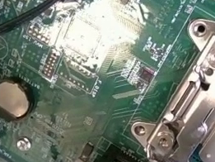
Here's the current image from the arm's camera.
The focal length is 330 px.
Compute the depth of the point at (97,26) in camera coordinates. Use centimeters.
15.3 cm.
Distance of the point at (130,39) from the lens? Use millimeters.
149 mm.
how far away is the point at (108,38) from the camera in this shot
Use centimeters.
15.3 cm.
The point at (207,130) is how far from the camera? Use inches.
5.5 in.
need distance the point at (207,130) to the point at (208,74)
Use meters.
0.026 m.
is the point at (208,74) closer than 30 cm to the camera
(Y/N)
Y.
